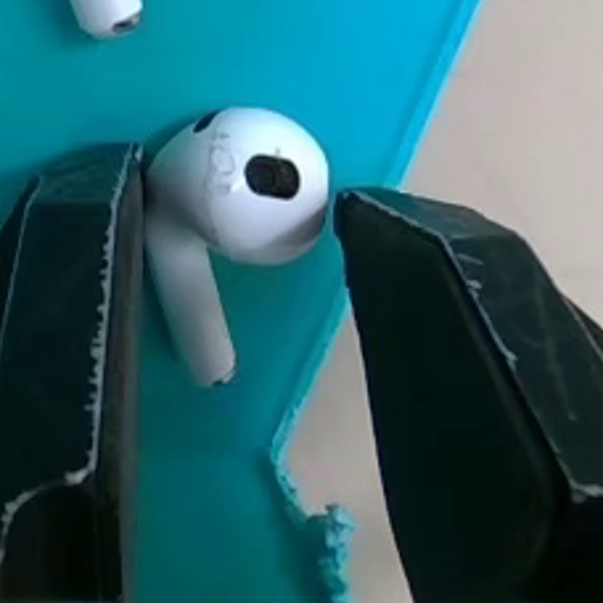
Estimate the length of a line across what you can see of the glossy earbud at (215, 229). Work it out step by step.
Real span: about 2.2 cm
Endpoints: (162, 313), (288, 117)
Span in the image = sqrt((288 - 162)^2 + (313 - 117)^2) = 233 px
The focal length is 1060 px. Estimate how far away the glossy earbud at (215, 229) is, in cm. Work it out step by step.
Distance = focal length * real span / span in the image = 1060 * 2.2 / 233 = 10.0 cm
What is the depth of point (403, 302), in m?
0.082
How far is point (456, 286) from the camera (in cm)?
7.2
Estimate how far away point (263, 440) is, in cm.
11.5
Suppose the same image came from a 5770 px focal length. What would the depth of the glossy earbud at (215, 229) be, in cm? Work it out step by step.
Distance = focal length * real span / span in the image = 5770 * 2.2 / 233 = 54.5 cm
